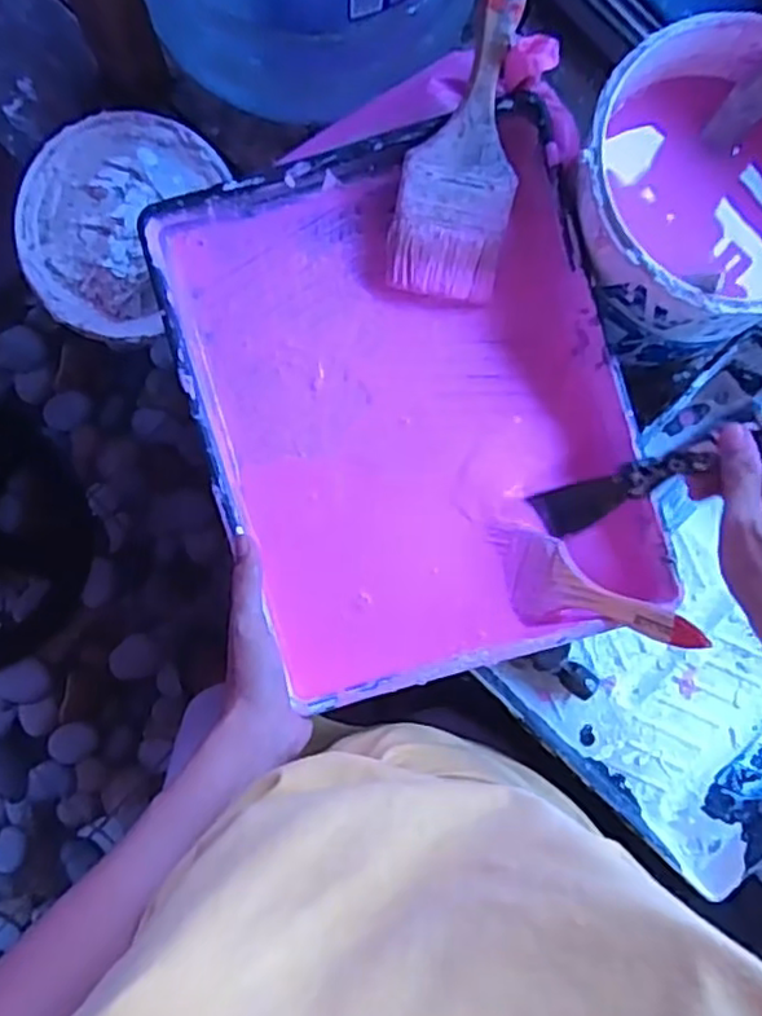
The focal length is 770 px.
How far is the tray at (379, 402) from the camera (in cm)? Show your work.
Edge pixels: (336, 146), (481, 669)
Real size parallel to the image plane ≈ 36.8 cm
Apparent size = √((481 - 336)² + (669 - 146)²) = 543 px
Depth = focal length × real size / apparent size = 770 × 36.8 / 543 = 52.2 cm
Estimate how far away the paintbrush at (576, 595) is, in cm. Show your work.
Edge pixels: (500, 525), (701, 650)
Real size parallel to the image plane ≈ 15.8 cm
Apparent size = √((701 - 500)² + (650 - 525)²) = 237 px
Depth = focal length × real size / apparent size = 770 × 15.8 / 237 = 51.3 cm
